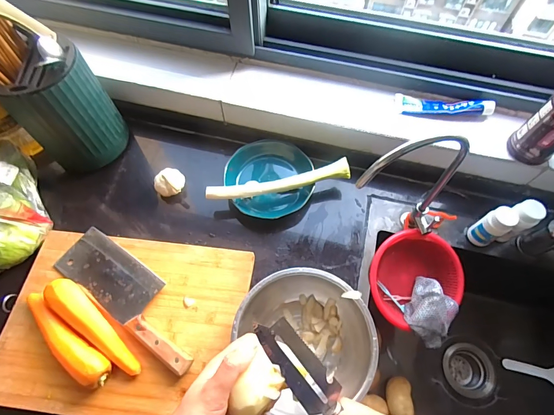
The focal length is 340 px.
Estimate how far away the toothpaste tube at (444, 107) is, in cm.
62.6
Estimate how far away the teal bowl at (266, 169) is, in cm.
64.8
